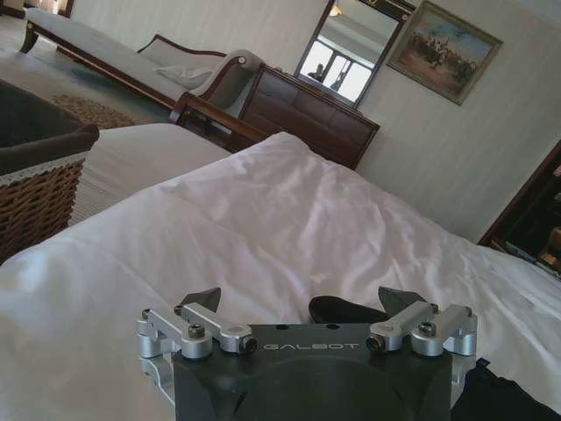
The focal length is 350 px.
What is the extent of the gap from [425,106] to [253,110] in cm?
159.7

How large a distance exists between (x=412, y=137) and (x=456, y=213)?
0.891m

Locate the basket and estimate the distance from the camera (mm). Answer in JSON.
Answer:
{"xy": [35, 189], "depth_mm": 430}

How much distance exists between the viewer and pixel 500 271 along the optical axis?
1.338 m

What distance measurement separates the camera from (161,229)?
15.27 inches

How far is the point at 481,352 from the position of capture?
1.947ft

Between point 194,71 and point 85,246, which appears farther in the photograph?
point 194,71

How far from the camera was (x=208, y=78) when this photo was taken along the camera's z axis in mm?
2754

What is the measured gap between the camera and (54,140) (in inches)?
16.68

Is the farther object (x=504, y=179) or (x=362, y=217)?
(x=504, y=179)

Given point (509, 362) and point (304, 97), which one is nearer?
point (509, 362)

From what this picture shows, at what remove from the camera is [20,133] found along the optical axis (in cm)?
51.0

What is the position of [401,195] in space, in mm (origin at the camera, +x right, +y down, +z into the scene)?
(1196, -197, 3469)

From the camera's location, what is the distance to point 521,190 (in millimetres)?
3214

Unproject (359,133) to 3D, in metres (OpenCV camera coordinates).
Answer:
(0.659, -0.685, 2.923)

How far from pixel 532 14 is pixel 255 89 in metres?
2.402

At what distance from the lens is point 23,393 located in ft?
0.648

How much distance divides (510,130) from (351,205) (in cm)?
298.1
